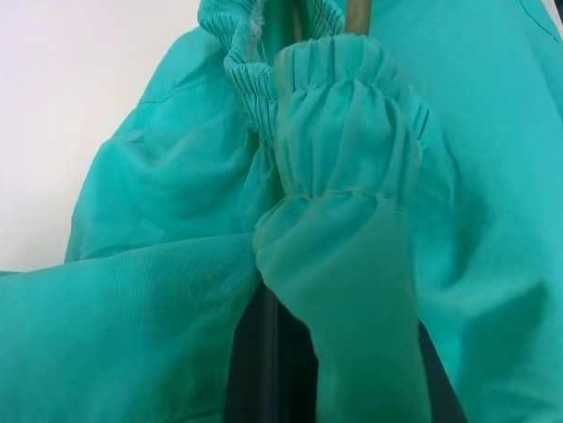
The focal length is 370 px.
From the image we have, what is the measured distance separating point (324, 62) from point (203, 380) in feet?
0.253

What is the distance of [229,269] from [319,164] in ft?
0.130

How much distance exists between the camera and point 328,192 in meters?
0.067

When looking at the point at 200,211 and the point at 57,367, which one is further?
the point at 200,211

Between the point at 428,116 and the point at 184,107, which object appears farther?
the point at 184,107

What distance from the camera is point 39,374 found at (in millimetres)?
88

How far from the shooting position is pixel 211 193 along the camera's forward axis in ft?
0.386

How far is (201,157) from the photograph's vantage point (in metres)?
0.119

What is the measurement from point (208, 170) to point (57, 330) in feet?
0.198

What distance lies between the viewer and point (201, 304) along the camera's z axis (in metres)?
0.091

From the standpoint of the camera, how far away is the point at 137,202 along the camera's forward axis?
120 millimetres

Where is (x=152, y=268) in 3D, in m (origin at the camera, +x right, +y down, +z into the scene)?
(-0.032, 0.014, 0.091)

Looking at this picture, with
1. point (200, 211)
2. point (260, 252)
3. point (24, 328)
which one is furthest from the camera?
point (200, 211)

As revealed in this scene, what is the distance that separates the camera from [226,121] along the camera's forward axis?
124mm

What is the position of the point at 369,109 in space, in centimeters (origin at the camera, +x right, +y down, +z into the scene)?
(1.7, -2.0, 7.0)

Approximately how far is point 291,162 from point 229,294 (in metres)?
0.039

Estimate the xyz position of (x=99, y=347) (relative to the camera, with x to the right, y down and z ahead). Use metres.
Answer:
(-0.045, 0.033, 0.088)

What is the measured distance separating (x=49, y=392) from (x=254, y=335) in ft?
0.195

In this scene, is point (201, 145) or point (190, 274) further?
point (201, 145)

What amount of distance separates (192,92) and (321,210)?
92mm

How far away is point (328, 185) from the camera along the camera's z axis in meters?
0.068

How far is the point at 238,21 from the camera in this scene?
0.113 meters

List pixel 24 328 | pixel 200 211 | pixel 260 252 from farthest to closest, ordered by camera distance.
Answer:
pixel 200 211 > pixel 24 328 > pixel 260 252
